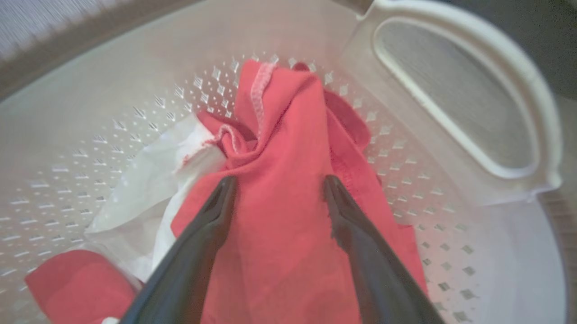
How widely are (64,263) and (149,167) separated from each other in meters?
0.092

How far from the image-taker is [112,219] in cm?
17.1

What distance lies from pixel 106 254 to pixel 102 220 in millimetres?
29

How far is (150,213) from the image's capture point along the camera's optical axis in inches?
7.47

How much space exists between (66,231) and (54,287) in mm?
44

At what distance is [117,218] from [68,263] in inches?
1.70

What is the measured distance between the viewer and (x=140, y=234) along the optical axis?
0.623ft

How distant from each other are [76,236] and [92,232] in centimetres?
1.0

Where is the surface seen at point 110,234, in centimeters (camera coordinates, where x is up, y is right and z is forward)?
(-6.5, -14.4, 17.6)

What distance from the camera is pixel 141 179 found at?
172 millimetres

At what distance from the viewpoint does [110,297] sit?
15.0 centimetres

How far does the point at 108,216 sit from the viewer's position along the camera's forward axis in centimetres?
16.8

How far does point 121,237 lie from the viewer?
184mm

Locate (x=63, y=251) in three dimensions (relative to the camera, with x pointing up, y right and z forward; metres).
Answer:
(-0.071, -0.162, 0.153)

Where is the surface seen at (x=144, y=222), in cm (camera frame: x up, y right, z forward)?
(-5.9, -12.4, 19.0)

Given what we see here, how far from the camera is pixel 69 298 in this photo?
14.6 centimetres

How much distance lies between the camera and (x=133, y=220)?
0.183m

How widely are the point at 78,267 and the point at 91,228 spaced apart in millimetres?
30
